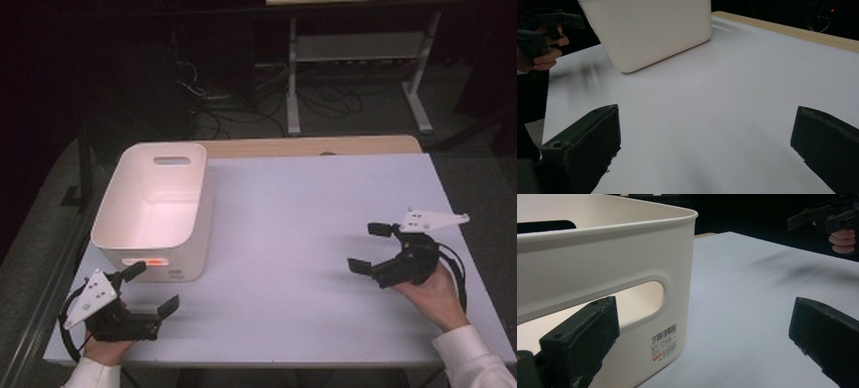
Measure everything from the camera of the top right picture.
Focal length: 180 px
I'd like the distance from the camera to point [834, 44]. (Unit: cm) roughly 32.0 centimetres
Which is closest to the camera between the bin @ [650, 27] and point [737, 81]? point [737, 81]
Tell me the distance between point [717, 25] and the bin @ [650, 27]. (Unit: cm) roughly 23.6 centimetres
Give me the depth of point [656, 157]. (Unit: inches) roughly 8.2 inches
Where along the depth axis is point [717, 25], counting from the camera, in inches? roughly 19.6 inches
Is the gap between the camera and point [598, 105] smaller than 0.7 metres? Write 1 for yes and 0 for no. 1
